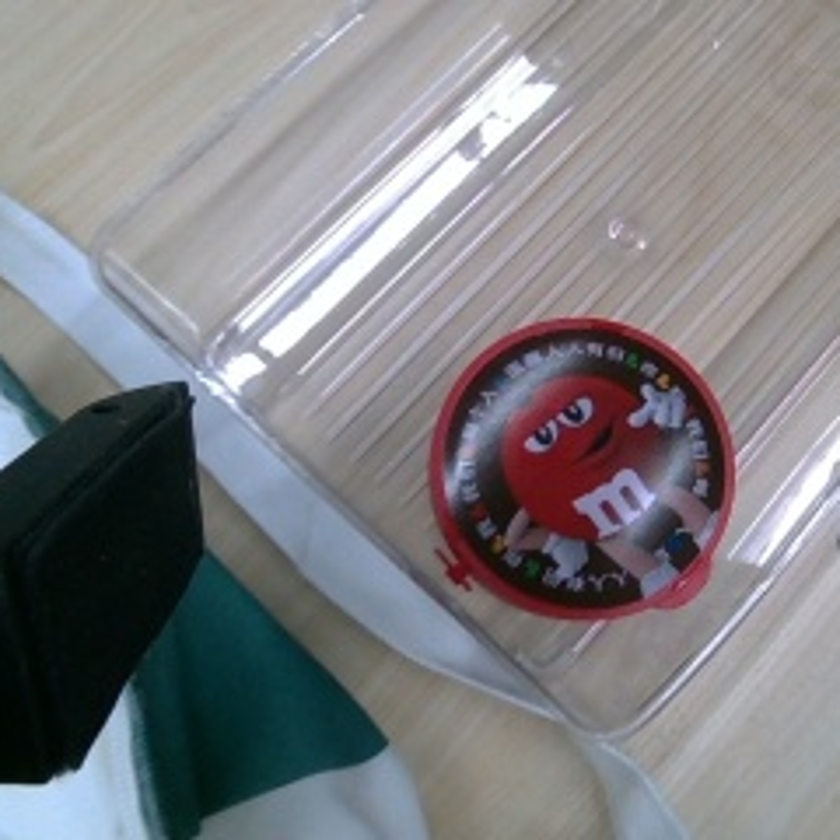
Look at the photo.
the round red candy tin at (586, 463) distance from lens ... 0.158m.
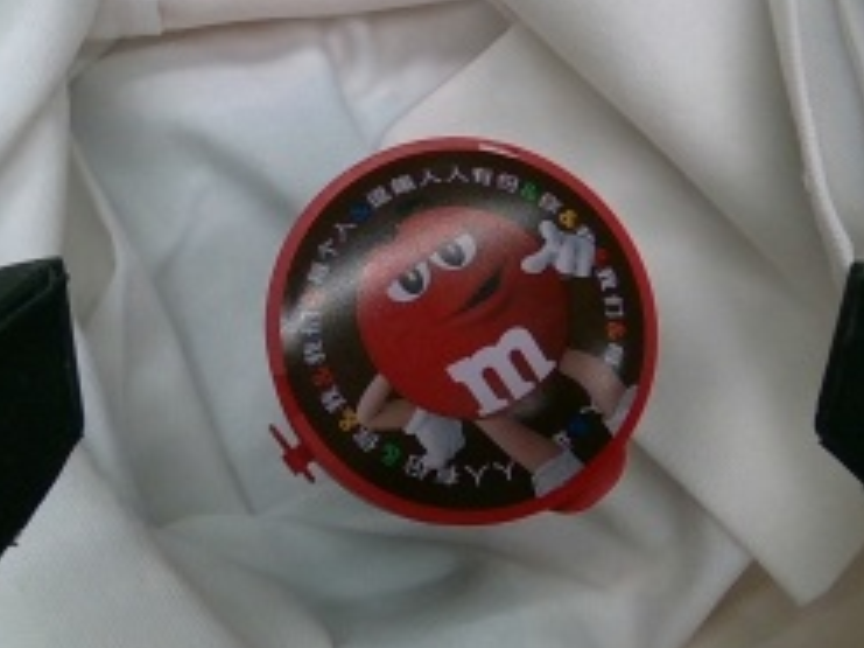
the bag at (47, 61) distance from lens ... 0.168m.
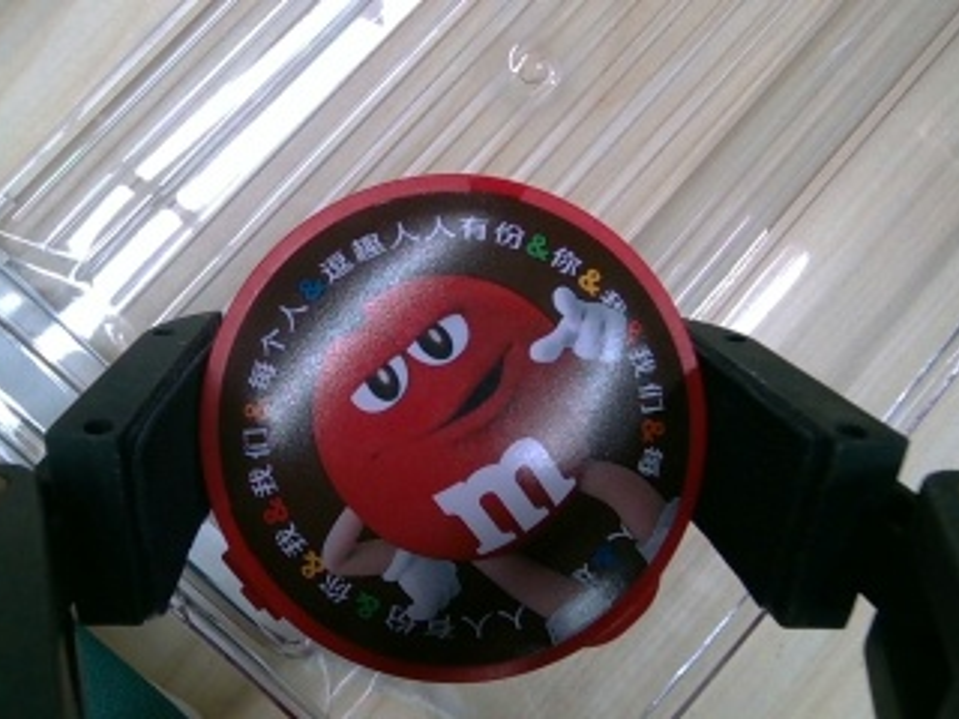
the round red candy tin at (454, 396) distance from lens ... 0.070m.
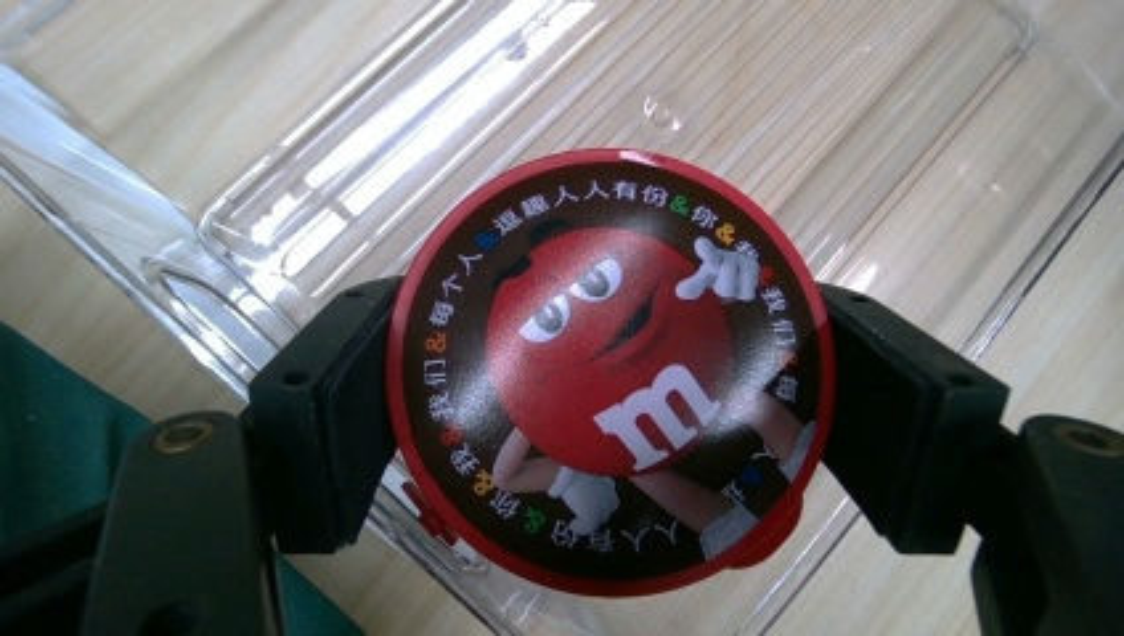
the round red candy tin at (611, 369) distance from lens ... 0.071m.
